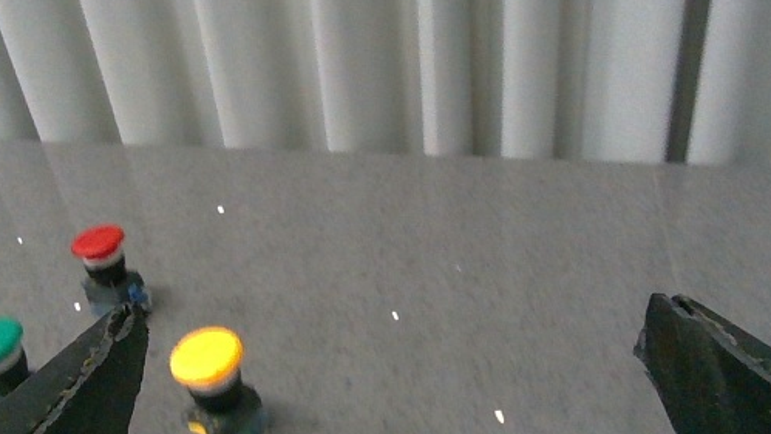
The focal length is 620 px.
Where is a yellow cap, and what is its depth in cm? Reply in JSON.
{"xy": [206, 357], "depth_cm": 29.3}
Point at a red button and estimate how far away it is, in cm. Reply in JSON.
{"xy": [96, 243], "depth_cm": 42.0}
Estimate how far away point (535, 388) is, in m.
0.348
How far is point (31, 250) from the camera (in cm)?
53.8
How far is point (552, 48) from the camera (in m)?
0.605
